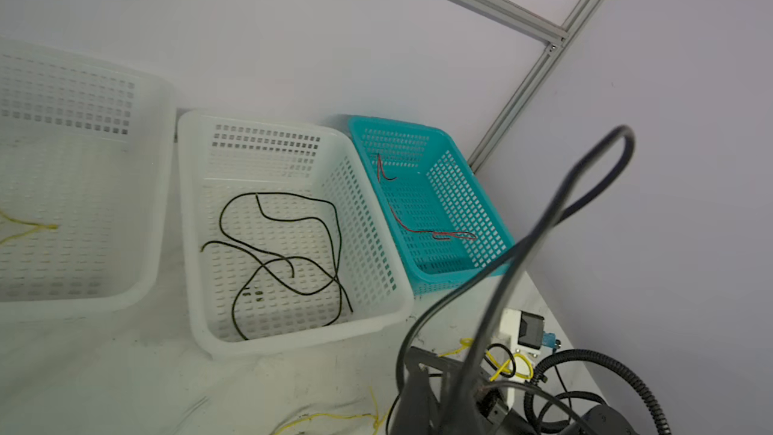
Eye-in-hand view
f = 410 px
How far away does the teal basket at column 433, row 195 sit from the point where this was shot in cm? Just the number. 90.6
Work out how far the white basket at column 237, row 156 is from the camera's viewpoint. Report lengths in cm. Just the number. 64.0
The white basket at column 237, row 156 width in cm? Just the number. 26.3
